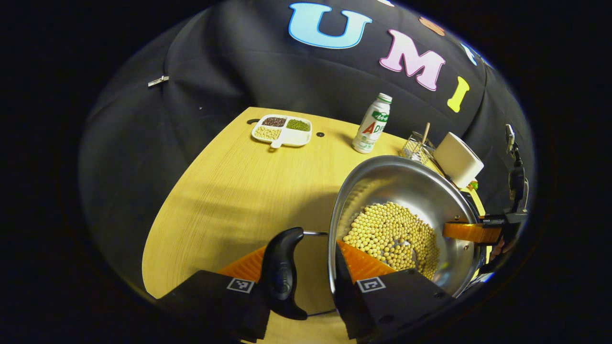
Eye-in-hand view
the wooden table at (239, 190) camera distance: 26.4 cm
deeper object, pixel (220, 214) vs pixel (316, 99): pixel (316, 99)
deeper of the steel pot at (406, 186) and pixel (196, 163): pixel (196, 163)
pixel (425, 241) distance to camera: 16.5 cm
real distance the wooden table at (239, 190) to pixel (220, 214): 6.4 cm
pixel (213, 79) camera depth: 41.4 cm
